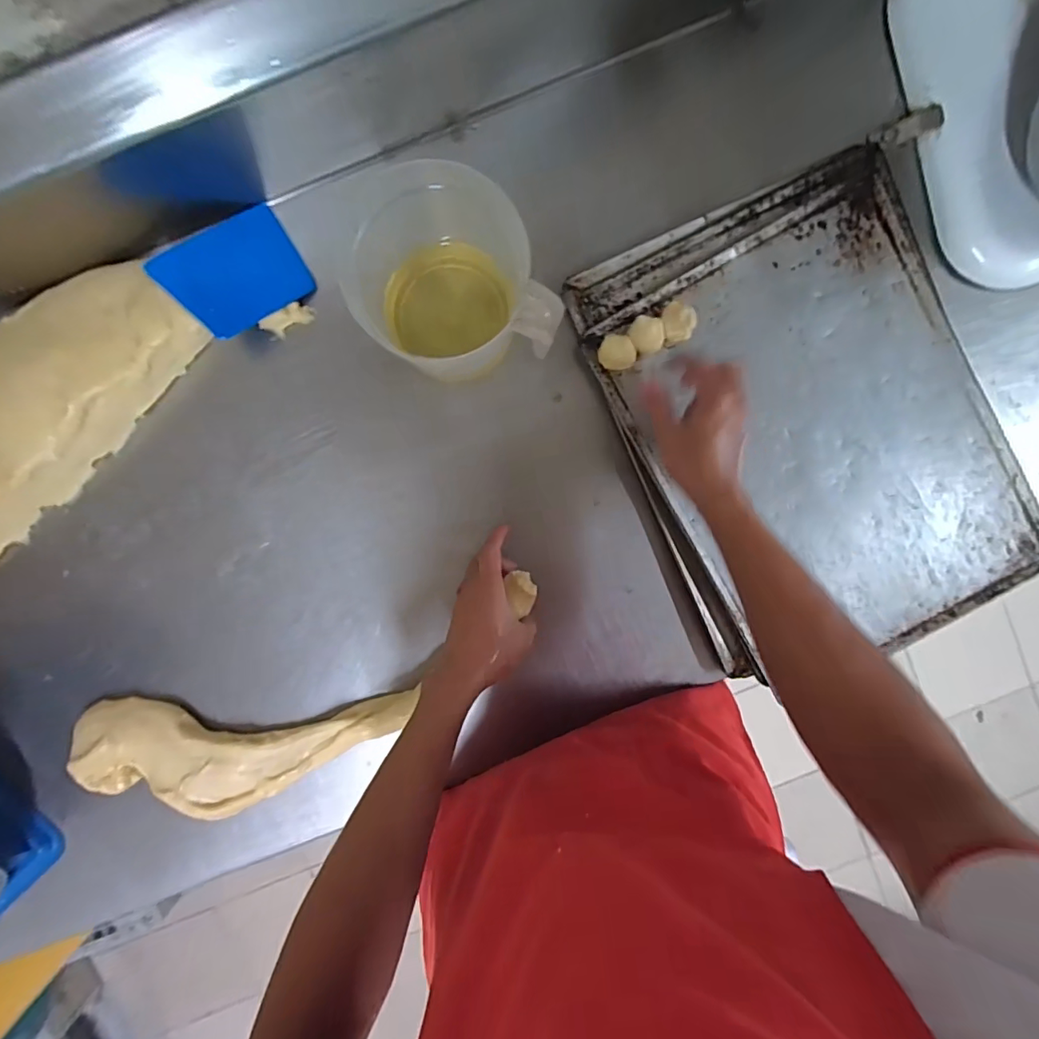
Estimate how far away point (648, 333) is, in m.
0.48
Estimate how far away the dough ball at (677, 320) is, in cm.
49.5
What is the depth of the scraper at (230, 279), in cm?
49.2
